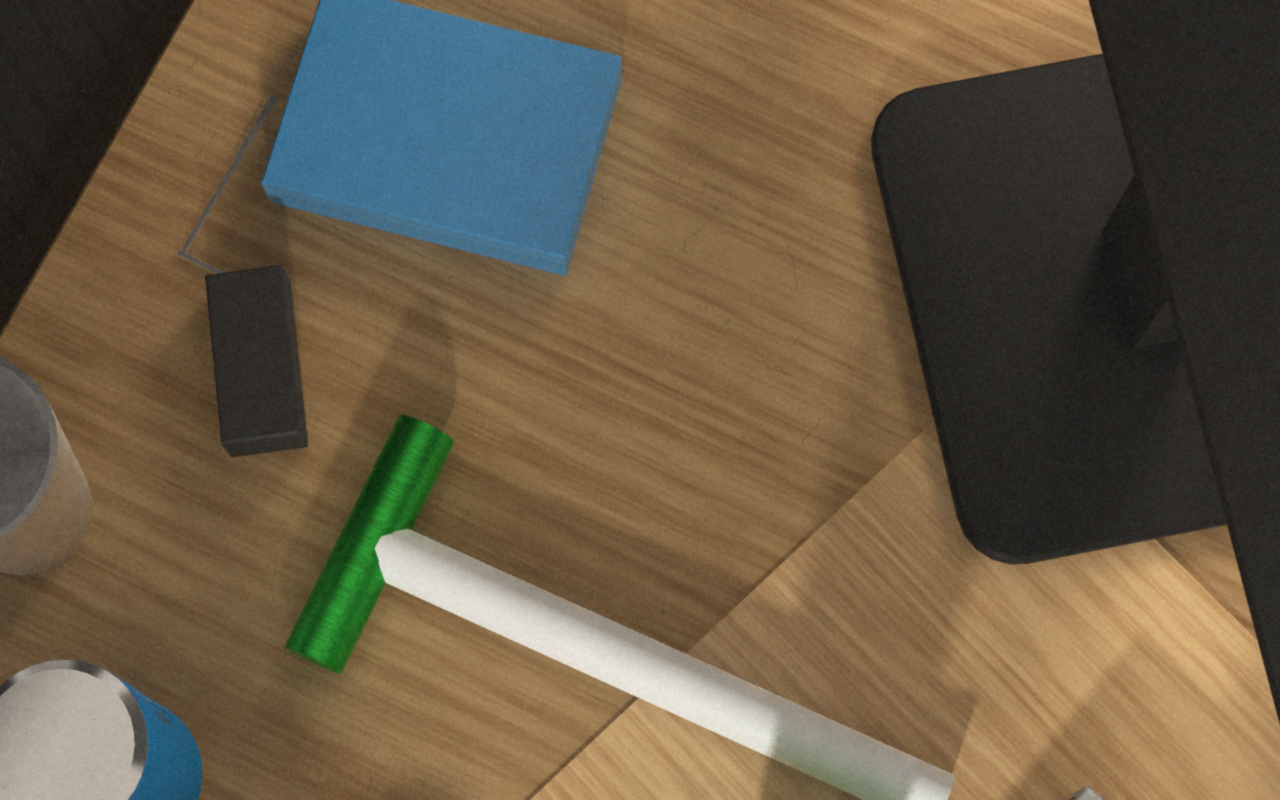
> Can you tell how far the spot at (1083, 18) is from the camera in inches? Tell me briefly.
42.9 inches, roughly.
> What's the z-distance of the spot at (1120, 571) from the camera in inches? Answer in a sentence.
That's 40.2 inches.
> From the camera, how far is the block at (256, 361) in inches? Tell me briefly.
Close to 40.2 inches.
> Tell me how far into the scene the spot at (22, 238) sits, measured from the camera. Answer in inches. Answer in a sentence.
The spot at (22, 238) sits about 43.1 inches away.
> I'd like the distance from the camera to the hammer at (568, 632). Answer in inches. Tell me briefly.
Roughly 39.0 inches.
